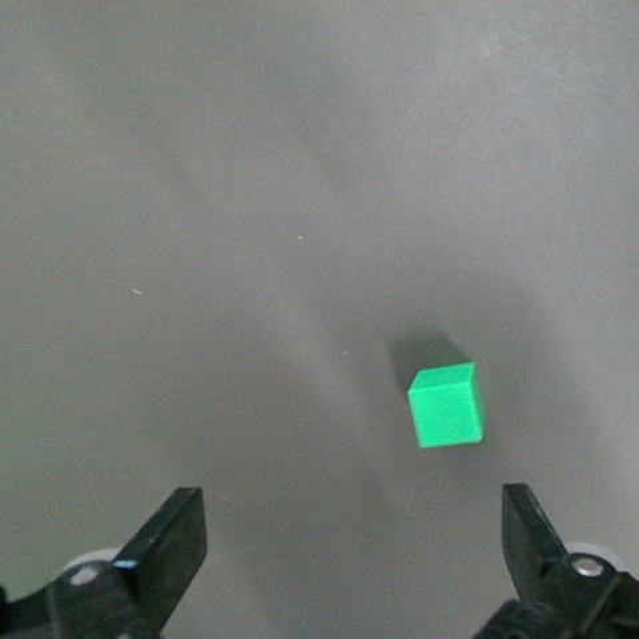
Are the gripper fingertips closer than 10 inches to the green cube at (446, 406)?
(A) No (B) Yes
B
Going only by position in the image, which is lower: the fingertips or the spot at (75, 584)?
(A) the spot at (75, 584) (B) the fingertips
A
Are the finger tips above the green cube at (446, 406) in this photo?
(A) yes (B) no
B
